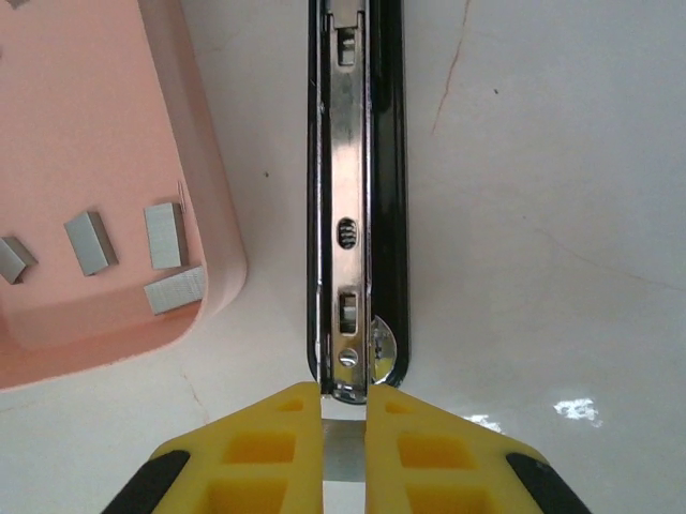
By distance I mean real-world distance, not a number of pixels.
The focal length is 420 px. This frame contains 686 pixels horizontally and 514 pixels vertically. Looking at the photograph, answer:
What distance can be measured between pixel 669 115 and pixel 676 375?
0.274 feet

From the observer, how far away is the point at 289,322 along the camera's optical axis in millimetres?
160

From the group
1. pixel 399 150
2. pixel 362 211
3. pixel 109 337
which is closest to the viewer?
pixel 362 211

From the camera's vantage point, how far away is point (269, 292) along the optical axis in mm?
160

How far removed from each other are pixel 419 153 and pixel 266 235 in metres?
0.063

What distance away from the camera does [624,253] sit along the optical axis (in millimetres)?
136

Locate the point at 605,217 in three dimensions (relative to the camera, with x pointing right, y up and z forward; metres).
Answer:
(0.086, 0.013, 0.137)

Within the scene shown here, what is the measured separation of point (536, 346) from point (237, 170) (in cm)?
12.4

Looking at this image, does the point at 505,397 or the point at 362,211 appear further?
the point at 505,397

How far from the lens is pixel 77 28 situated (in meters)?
0.167

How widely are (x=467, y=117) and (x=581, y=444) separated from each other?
0.118m

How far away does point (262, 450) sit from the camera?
72 millimetres

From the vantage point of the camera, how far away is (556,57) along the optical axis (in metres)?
0.137

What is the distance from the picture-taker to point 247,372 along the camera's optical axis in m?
0.165

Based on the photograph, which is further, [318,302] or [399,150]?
[399,150]

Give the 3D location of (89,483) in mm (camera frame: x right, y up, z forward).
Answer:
(-110, -99, 182)

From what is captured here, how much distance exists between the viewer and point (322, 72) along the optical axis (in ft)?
0.392
